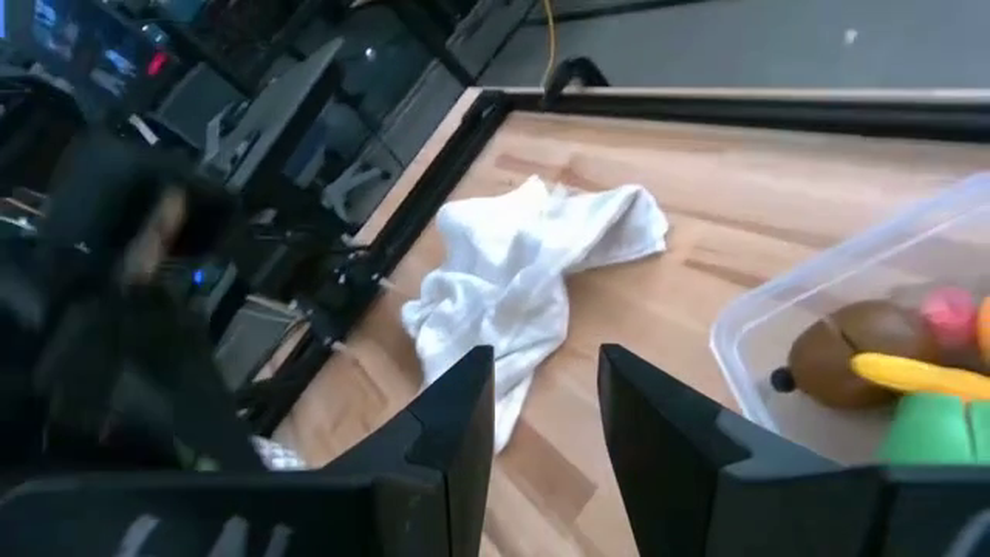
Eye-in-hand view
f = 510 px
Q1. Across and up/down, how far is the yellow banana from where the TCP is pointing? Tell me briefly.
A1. Roughly 175 mm to the right and 68 mm down.

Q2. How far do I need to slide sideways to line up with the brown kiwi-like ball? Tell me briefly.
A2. Looks like 177 mm to the right.

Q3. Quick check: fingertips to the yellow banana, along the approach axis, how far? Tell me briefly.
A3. Around 108 mm to go.

